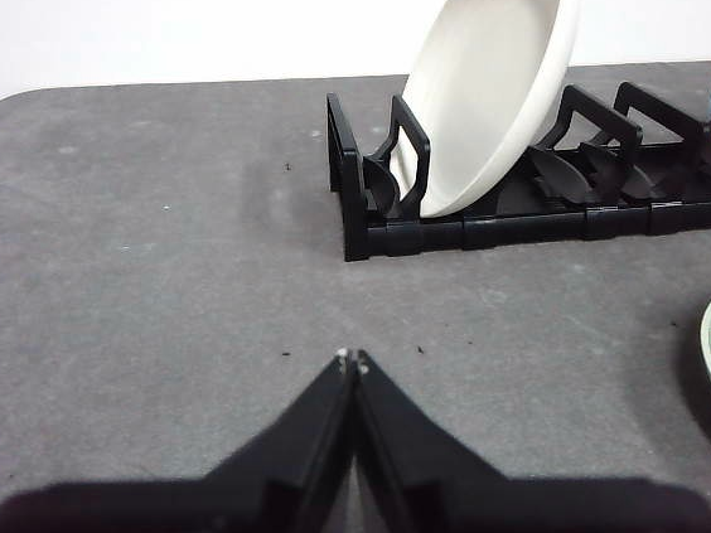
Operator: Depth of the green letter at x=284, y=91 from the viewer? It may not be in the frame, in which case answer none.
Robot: none
